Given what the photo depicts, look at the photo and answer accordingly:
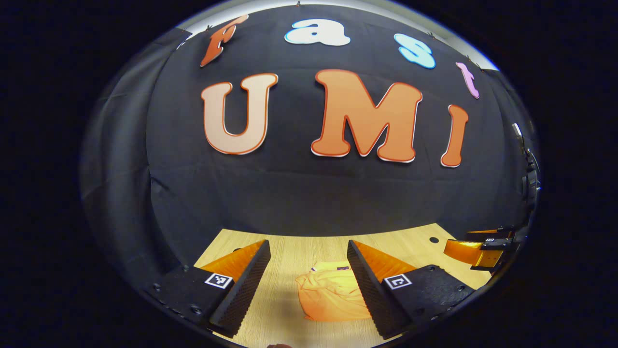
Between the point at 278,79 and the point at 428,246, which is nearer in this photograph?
the point at 278,79

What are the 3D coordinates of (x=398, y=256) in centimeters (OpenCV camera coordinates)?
(36.8, 36.5, 47.9)

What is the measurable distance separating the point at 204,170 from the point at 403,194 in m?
0.78

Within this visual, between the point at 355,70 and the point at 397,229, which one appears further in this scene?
the point at 397,229

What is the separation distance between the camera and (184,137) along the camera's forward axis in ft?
1.44

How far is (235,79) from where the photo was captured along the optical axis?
374 mm

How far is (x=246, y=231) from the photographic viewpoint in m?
0.61

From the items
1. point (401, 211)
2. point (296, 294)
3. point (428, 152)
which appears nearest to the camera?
point (296, 294)

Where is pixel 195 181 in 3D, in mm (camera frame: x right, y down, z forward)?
(-456, 16, 502)

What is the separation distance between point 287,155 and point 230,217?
389 millimetres

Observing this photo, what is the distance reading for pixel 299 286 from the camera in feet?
1.22

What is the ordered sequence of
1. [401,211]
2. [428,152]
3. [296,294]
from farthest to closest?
[401,211] → [428,152] → [296,294]

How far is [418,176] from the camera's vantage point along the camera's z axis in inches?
19.17

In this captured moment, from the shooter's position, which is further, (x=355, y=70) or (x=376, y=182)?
(x=376, y=182)

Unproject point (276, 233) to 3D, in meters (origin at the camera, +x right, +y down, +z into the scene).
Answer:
(-0.135, 0.263, 0.601)

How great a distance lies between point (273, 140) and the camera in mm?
448

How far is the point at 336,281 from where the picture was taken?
0.38 metres

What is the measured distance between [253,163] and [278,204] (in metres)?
0.19

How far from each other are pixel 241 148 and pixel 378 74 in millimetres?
519

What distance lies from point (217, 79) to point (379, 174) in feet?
2.29

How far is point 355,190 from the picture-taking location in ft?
1.66

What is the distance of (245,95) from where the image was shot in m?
0.40

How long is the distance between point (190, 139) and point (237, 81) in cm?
30.1
